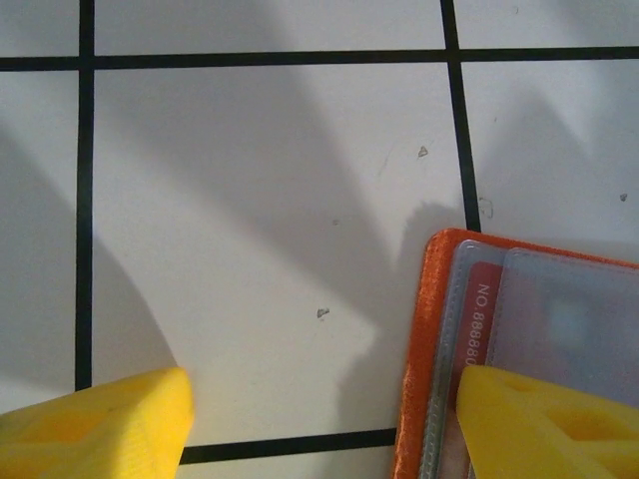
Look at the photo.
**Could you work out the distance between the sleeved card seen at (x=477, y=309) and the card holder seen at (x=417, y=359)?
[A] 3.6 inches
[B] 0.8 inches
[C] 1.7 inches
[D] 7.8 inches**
[B] 0.8 inches

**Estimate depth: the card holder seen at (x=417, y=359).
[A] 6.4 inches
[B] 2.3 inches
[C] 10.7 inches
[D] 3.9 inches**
[D] 3.9 inches

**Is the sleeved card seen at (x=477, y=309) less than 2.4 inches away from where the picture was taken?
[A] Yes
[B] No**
[B] No

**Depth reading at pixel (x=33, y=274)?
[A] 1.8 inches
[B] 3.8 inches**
[B] 3.8 inches

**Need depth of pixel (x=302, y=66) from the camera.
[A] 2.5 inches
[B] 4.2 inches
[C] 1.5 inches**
[B] 4.2 inches

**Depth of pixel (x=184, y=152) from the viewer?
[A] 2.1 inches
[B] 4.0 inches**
[B] 4.0 inches

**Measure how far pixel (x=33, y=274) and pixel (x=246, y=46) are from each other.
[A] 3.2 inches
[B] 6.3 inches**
[A] 3.2 inches

